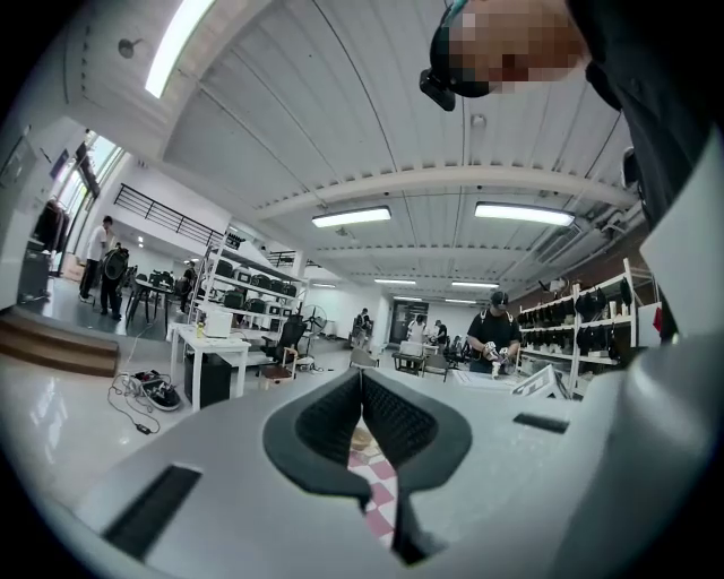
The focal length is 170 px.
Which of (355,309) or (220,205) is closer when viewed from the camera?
(220,205)

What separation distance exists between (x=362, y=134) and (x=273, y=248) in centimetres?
681.0

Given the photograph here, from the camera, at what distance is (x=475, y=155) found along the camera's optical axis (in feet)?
4.191

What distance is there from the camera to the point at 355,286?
19.336 feet

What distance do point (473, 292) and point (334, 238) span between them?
15.159 feet

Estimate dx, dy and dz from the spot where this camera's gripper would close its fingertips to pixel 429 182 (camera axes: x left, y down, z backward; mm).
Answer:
(-727, -1182, -1490)

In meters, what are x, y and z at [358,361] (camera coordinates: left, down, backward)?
(0.052, 1.259, -2.743)

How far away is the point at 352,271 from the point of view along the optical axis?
17.543 ft

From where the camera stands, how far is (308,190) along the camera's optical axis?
2.261m

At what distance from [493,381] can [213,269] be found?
3.574 metres

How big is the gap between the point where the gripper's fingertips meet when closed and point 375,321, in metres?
5.332

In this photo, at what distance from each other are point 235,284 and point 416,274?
14.792ft

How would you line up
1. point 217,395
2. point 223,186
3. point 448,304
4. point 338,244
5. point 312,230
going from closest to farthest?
point 217,395 < point 223,186 < point 312,230 < point 338,244 < point 448,304

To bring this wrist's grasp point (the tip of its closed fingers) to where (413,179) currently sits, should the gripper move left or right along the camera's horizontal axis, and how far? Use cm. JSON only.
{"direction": "right", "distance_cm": 56.6}

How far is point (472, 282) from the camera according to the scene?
162.74 inches

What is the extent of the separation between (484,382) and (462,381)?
9.53 inches

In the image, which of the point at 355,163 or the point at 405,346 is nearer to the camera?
the point at 355,163

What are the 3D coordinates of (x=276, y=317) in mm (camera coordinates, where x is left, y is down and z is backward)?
(1592, 570, -2997)

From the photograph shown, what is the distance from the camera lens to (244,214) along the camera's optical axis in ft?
8.661

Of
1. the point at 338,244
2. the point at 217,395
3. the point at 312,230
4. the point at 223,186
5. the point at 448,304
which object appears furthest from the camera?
the point at 448,304

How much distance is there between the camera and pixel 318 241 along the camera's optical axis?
4.023m

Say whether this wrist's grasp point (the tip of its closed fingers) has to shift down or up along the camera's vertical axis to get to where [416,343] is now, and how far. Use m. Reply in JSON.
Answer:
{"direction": "down", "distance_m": 1.170}

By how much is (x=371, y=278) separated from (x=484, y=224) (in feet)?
11.423

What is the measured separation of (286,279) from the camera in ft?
12.082

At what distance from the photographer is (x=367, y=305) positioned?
554.5 cm

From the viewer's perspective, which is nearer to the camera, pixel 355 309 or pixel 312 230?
pixel 312 230

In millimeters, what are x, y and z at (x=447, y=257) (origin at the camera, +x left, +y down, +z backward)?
(-1874, -649, -3446)
